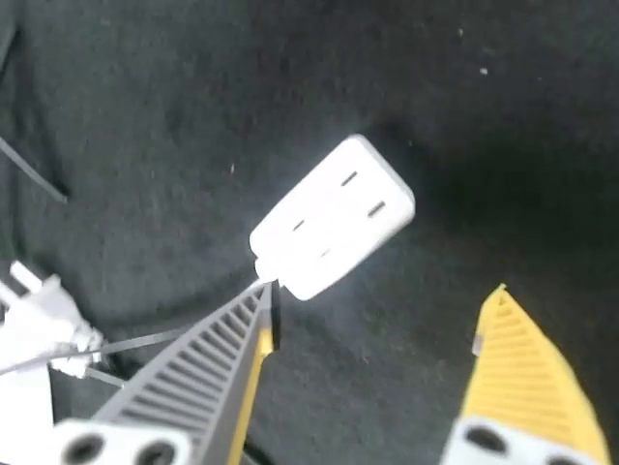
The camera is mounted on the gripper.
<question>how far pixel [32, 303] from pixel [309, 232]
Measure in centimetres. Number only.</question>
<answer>12.0</answer>
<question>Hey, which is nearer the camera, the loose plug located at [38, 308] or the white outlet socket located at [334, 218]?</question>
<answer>white outlet socket</answer>
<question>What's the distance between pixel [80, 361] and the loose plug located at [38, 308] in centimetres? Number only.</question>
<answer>2.9</answer>
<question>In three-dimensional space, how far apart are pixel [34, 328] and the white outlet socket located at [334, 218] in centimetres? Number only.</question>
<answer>13.7</answer>
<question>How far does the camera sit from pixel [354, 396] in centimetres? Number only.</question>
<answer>16.8</answer>
